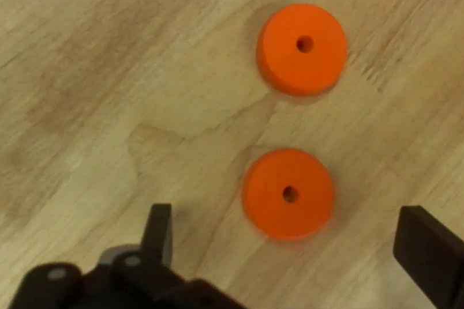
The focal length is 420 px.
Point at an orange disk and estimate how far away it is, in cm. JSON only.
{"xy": [301, 48], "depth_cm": 17.7}
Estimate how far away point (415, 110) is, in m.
0.185
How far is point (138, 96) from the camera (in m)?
0.172
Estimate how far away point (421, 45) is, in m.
0.187
